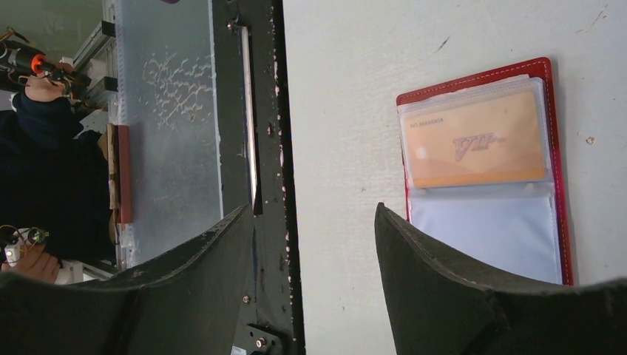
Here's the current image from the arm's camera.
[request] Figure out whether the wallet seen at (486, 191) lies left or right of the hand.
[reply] The side of the gripper that the wallet seen at (486, 191) is on is the right.
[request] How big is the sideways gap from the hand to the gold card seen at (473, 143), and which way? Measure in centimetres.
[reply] Lining my fingers up with the gold card seen at (473, 143) takes a sideways move of 11.0 cm right.
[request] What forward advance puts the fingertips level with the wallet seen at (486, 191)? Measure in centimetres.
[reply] The along-axis distance from the fingertips to the wallet seen at (486, 191) works out to 4.7 cm.
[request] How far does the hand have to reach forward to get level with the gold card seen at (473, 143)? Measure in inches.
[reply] Counting only the direction the gripper points, the gold card seen at (473, 143) is ahead of the jaw tips by 2.9 in.
